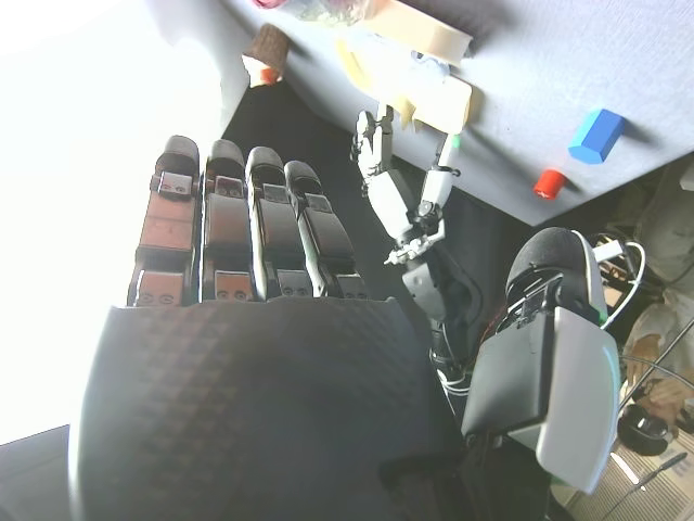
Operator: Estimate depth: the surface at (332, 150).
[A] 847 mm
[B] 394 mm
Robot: A
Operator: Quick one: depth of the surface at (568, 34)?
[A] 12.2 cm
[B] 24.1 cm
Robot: B
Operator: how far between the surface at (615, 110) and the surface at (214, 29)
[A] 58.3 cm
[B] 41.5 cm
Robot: A
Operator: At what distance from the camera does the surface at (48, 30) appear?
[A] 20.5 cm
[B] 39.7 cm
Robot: B
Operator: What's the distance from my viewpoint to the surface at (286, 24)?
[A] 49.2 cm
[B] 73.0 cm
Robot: A
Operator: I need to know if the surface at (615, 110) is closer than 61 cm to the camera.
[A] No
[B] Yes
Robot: B
